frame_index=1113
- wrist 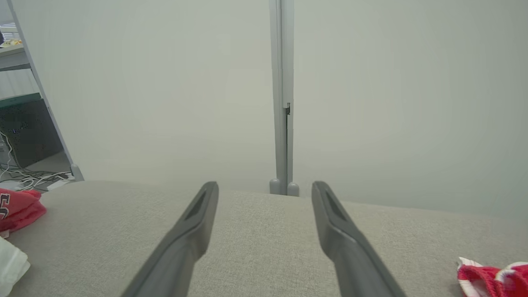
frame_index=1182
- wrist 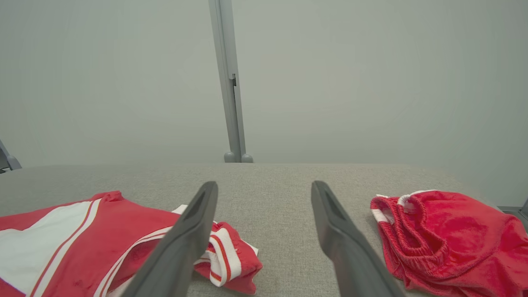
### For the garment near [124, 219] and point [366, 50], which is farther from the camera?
Point [366, 50].

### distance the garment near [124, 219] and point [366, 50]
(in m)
0.664 metres.

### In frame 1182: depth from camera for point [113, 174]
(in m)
0.470 metres.

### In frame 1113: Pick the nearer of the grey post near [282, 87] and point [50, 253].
Point [50, 253].

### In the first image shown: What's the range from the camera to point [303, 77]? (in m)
0.657 metres.

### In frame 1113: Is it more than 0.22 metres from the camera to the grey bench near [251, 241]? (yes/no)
Yes.

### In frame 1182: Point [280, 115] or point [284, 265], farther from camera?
Point [280, 115].

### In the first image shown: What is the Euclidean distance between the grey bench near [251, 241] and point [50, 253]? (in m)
0.313 metres.

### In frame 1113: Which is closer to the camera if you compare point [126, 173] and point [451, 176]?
Point [451, 176].

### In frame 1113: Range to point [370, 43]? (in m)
0.584 metres.

